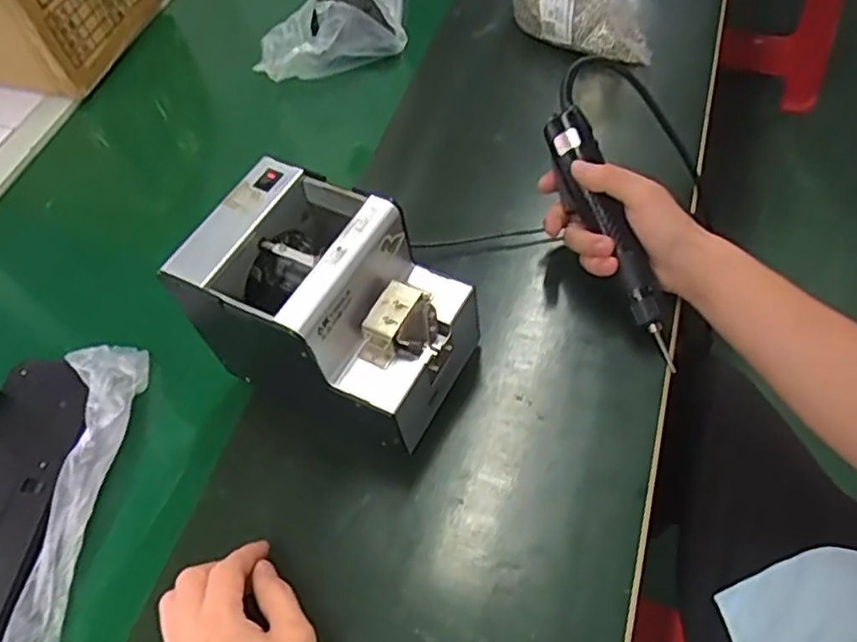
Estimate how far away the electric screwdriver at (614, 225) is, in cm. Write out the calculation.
Edges: (560, 111), (674, 372)
Actual size across the line of sight ≈ 24.1 cm
Apparent size = sqrt((674 - 560)^2 + (372 - 111)^2) = 285 px
Focal length ≈ 660 px
Depth = focal length * actual size / apparent size = 660 * 24.1 / 285 = 55.8 cm
